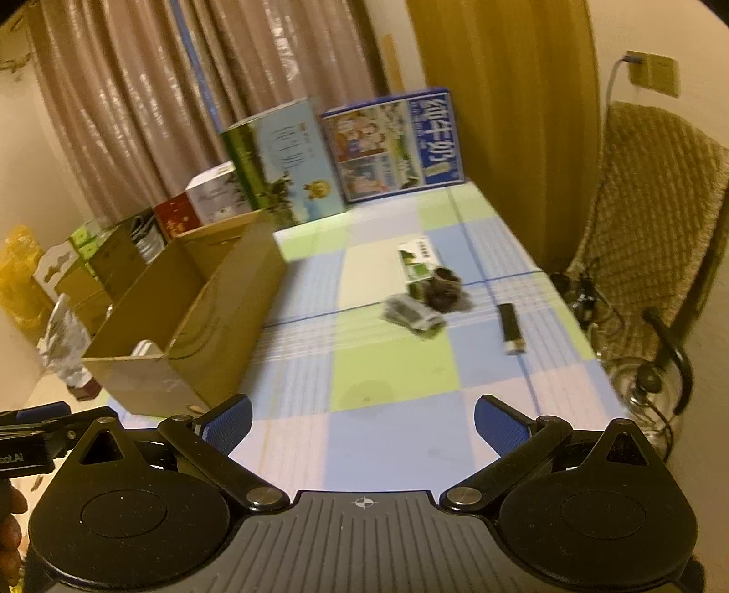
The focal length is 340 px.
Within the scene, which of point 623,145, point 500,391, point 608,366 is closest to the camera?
point 500,391

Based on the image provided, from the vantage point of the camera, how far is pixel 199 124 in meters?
1.348

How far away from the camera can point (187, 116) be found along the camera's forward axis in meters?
1.298

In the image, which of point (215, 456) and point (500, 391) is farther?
point (500, 391)

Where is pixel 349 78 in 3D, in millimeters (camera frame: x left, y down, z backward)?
(69, -1092, -1298)

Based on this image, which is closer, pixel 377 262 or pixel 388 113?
pixel 377 262

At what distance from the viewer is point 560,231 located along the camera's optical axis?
930mm

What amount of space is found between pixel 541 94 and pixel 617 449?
93.0 cm

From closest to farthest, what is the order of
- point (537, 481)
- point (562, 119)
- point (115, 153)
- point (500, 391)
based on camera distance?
point (537, 481)
point (500, 391)
point (562, 119)
point (115, 153)

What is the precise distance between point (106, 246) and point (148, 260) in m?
0.347

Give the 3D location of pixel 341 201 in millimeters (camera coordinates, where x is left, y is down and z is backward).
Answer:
(52, -257, -740)

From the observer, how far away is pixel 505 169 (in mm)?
799

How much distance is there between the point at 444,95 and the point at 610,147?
17.97 inches

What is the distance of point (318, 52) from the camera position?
3.968 feet

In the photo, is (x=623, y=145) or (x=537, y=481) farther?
(x=623, y=145)

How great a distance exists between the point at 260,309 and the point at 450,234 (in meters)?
0.352

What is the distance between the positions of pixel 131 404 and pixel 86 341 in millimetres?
964

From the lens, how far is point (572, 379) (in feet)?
1.043

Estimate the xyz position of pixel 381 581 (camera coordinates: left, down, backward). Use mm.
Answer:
(-2, 38, -38)

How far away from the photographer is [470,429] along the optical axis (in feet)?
1.037

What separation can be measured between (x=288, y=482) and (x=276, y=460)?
0.109 feet

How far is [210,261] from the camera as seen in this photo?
638 mm

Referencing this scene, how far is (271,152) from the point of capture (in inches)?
25.36
